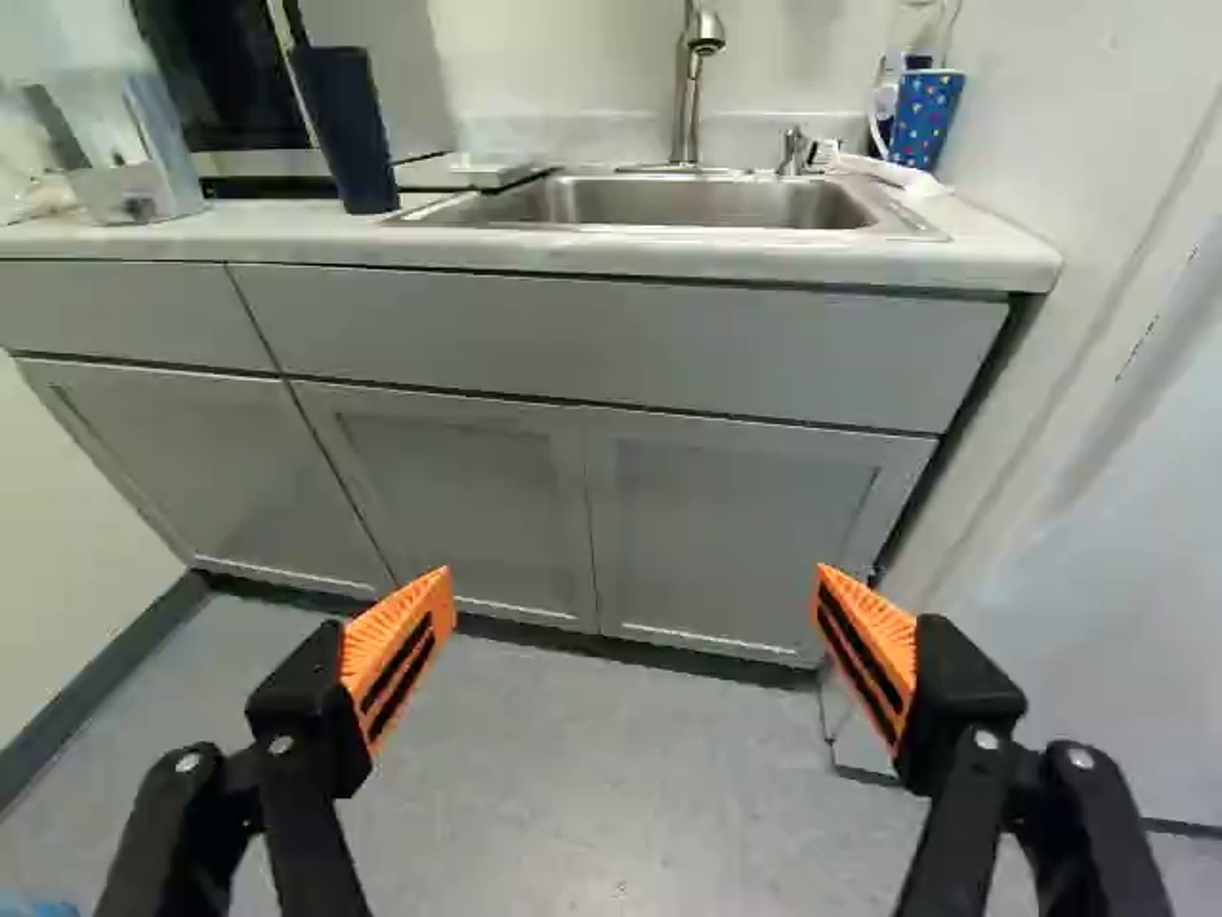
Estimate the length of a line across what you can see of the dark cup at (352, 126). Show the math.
Actual size ≈ 7.7 cm
Edge pixels: (316, 134), (381, 120)
Apparent size = √((381 - 316)² + (134 - 120)²) = 66 px
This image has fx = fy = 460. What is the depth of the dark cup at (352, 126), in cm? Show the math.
Distance from the camera = focal length · actual size / apparent size = 460 · 7.7 / 66 = 53.7 cm
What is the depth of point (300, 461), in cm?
80.0
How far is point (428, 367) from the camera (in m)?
0.61
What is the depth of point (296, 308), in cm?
58.4
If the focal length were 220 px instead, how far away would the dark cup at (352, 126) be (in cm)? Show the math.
Distance from the camera = focal length · actual size / apparent size = 220 · 7.7 / 66 = 25.7 cm
